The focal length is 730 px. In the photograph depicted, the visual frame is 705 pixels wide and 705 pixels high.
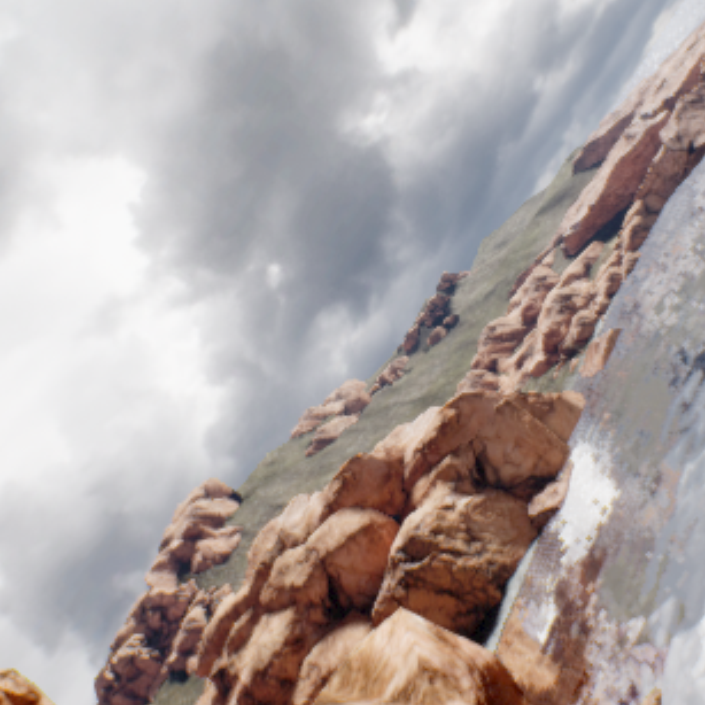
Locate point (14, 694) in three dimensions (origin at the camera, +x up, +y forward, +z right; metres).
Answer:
(-18.94, 46.46, -18.99)

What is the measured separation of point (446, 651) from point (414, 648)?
0.26 m

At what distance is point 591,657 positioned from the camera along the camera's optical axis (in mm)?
70645

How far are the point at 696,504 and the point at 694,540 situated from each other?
4.22 m

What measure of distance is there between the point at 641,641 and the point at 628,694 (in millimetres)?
4350

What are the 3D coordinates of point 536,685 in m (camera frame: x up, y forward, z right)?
(-33.08, 79.26, 19.19)

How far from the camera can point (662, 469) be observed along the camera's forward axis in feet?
255

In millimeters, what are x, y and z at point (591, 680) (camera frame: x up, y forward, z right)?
(-28256, 68244, 21469)

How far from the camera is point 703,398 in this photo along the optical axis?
3042 inches

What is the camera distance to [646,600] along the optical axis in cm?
6623

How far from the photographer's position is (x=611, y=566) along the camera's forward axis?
7699 centimetres

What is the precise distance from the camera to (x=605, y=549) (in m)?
80.9

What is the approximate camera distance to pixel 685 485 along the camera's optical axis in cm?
7065

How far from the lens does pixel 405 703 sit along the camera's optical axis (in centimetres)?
446

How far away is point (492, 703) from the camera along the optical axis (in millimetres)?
4547
